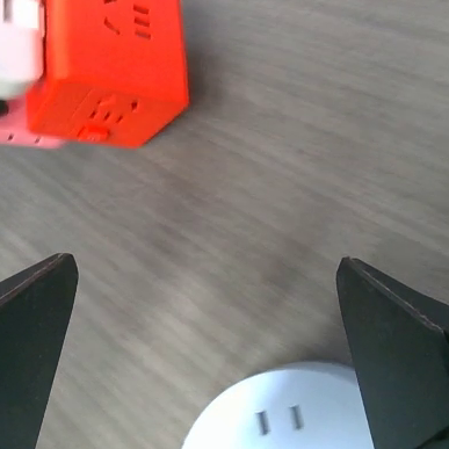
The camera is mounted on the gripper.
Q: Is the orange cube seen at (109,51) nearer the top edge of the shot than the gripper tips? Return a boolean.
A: True
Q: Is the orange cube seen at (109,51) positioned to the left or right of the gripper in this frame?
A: Left
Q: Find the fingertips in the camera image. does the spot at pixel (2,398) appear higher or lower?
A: Lower
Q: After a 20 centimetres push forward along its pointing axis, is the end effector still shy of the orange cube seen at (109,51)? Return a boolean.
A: False
